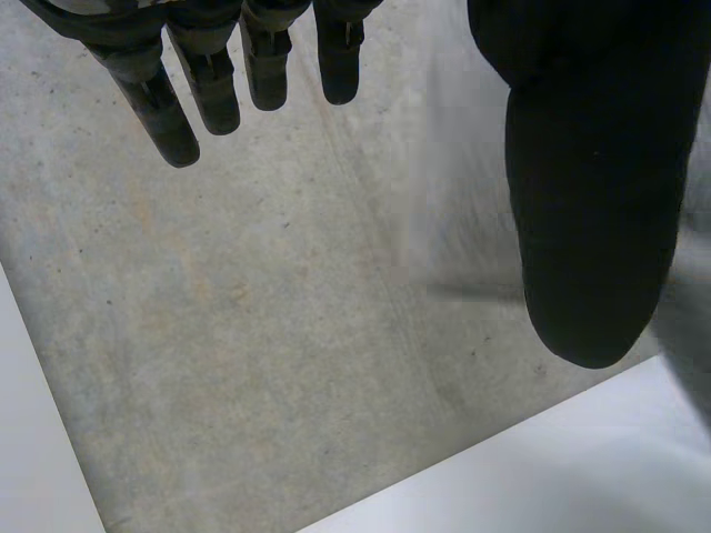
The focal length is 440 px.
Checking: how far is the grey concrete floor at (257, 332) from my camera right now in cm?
73.5
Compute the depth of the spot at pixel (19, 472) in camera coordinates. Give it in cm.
55.0
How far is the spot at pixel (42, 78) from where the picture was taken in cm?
69.7
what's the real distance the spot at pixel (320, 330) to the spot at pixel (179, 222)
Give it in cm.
29.7
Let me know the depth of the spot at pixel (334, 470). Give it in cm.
74.6
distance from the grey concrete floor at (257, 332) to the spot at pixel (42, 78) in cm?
53.8
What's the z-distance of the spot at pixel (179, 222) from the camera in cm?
72.2
